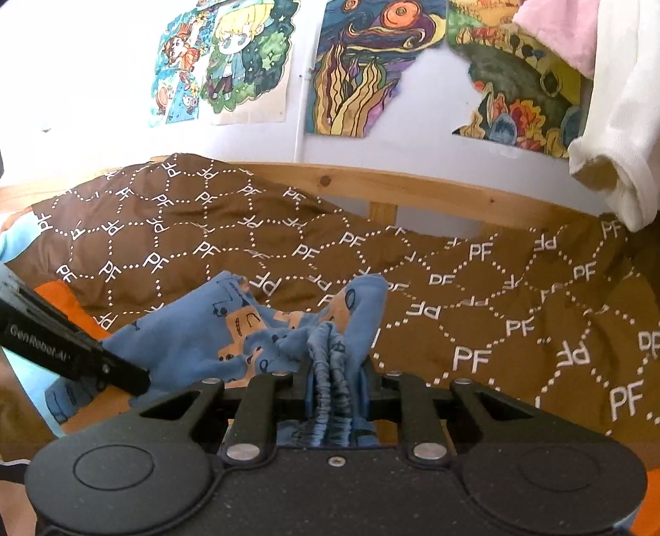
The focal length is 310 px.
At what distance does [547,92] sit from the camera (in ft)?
1.328

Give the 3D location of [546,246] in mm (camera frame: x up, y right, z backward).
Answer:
(31, 272, -334)

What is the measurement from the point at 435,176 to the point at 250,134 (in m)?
0.411

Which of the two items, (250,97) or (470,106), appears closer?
(470,106)

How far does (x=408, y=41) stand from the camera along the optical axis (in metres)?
0.480

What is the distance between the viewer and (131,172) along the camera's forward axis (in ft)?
1.469

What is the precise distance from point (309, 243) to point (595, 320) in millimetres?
385

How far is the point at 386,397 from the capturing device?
85mm

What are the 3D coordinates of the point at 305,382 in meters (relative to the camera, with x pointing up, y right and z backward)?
(-0.036, -0.008, -0.096)

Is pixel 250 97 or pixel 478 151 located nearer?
pixel 478 151

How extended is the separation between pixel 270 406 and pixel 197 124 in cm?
81.5

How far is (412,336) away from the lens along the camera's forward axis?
277 mm

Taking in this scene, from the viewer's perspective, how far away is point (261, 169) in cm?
58.4

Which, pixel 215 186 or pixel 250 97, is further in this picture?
pixel 250 97

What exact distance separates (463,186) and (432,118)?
152mm

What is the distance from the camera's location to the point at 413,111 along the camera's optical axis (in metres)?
0.518

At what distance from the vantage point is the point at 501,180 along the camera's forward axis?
0.488 meters

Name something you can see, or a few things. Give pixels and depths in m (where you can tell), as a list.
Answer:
- brown quilt [483, 288]: 0.354 m
- pants [193, 331]: 0.186 m
- gathered elastic waistband [332, 365]
